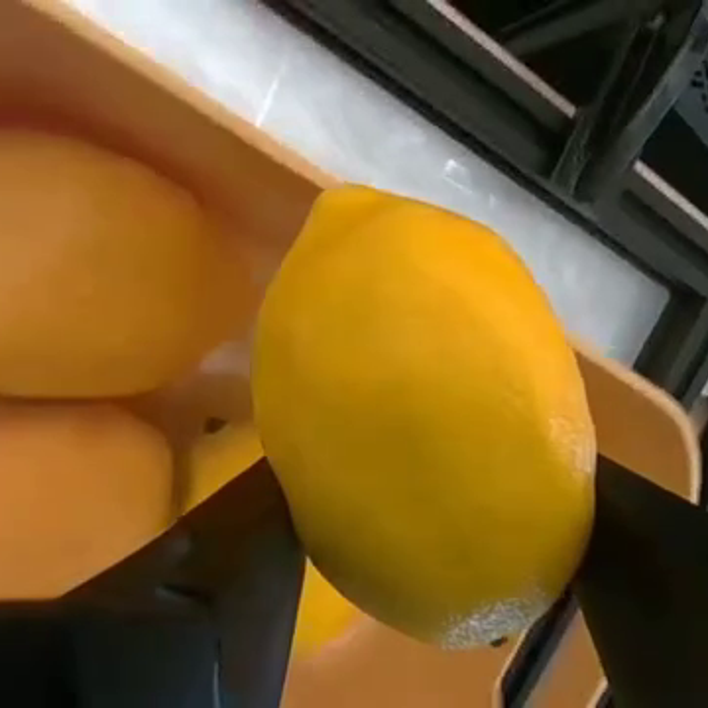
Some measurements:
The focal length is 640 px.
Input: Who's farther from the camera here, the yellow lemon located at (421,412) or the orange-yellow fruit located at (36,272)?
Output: The orange-yellow fruit.
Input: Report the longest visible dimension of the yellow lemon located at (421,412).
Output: 6.5 centimetres.
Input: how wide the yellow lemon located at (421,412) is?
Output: 4.1 centimetres.
